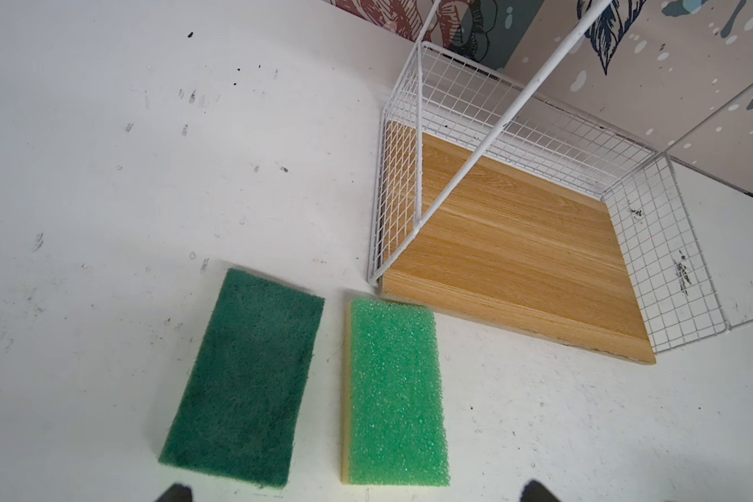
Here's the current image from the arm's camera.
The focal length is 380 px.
The gripper is, relative to the shelved green sponge located at (395, 423) in this image, on the left.
Increasing the gripper's distance from the dark green sponge located at (234, 425) requires a lateral move to the right.
